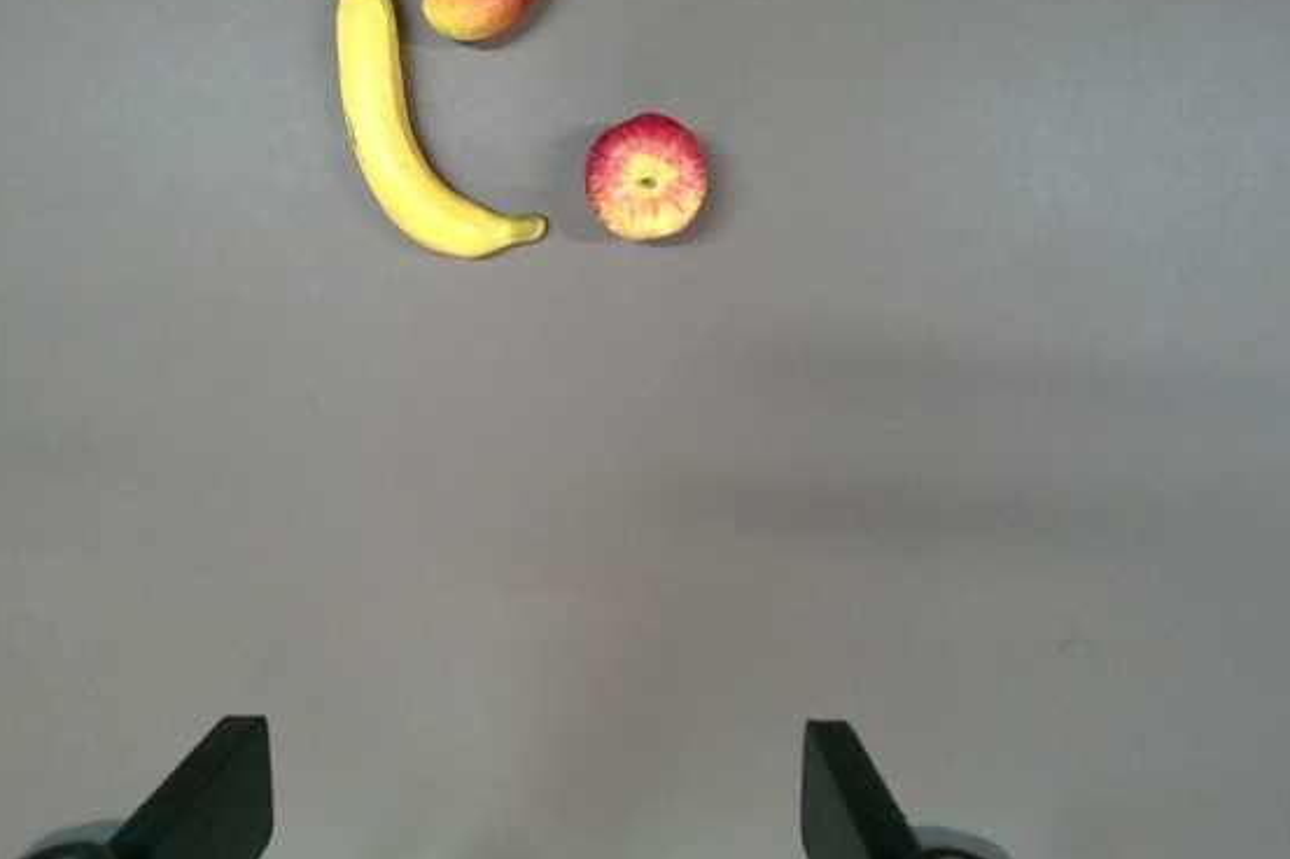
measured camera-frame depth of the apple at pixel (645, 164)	53 centimetres.
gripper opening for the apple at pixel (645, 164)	7 centimetres.
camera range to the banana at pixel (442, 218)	57 centimetres.
